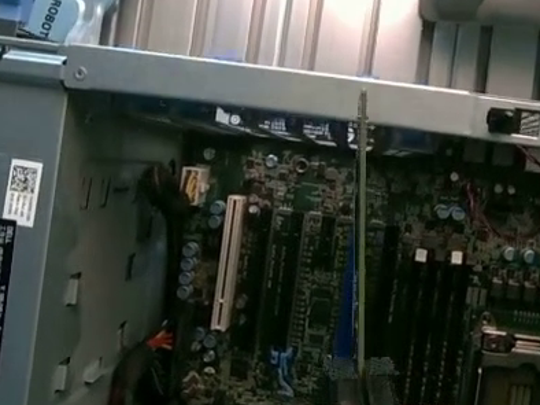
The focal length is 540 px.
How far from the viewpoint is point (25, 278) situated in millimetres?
228

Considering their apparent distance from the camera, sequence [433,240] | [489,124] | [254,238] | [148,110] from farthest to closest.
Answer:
[254,238] → [433,240] → [148,110] → [489,124]

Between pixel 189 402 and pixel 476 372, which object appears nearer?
pixel 476 372

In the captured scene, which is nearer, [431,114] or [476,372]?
[431,114]

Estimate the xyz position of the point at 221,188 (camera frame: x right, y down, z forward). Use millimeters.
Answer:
(-31, -9, 362)

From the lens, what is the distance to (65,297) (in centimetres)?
24.7

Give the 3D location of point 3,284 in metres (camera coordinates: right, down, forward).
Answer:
(-0.105, 0.032, 0.229)

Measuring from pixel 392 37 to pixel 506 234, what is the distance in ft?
0.49

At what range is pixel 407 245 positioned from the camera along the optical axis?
13.49 inches

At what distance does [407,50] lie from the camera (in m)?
0.35

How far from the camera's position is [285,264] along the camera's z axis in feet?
1.17

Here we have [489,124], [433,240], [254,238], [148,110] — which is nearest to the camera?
[489,124]

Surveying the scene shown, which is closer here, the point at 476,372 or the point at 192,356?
the point at 476,372

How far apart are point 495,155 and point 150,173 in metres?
0.20

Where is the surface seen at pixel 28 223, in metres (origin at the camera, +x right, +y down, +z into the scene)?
(-0.095, 0.008, 0.226)

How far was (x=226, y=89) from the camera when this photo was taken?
8.11 inches

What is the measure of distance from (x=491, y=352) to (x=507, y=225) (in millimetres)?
80

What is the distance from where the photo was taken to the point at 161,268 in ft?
1.18

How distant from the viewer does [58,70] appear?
21.7 cm

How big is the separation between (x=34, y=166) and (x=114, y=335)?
11.8 cm

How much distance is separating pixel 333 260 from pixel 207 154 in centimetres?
10.8

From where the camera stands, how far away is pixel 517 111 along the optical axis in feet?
0.62

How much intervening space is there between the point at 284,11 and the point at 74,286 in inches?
8.86
